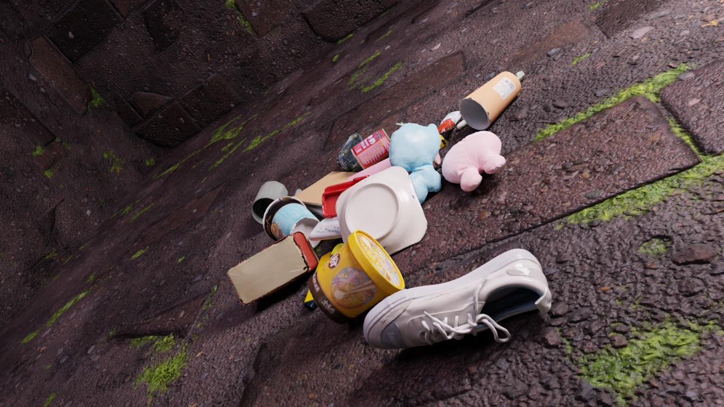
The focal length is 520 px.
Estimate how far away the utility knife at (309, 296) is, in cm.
97.8
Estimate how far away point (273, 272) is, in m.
0.99
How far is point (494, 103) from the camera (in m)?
1.05
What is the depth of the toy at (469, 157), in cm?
94.1
